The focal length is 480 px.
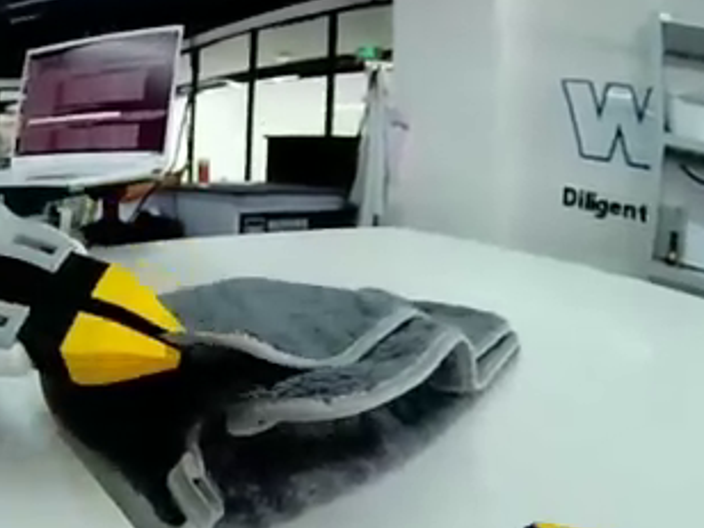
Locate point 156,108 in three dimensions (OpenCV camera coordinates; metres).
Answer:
(-0.296, -0.253, 0.698)

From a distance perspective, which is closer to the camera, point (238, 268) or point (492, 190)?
point (238, 268)

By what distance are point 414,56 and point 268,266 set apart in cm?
256.6

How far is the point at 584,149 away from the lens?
97.57 inches

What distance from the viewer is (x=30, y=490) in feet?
0.517

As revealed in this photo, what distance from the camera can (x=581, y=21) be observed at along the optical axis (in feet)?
7.722

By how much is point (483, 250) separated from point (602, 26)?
2.132 m

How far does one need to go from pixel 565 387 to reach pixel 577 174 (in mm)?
2515

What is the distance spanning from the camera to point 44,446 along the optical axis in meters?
0.191

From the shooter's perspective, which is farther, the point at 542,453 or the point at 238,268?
the point at 238,268

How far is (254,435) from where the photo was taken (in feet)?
0.771

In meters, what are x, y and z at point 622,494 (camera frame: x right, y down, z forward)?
(0.153, 0.114, 0.211)

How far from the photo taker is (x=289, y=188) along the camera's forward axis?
2.771 m

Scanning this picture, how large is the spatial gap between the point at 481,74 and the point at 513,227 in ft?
2.928

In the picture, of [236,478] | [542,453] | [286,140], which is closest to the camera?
[236,478]

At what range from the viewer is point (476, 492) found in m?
0.211

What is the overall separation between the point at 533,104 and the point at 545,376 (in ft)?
8.592

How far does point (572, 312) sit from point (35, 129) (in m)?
0.916

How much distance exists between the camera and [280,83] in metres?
4.395

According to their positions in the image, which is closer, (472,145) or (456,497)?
(456,497)

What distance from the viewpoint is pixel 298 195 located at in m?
2.672

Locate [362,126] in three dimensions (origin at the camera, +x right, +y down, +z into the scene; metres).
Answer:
(0.085, -0.815, 2.843)

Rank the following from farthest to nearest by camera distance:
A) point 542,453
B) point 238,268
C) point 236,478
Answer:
point 238,268 > point 542,453 > point 236,478
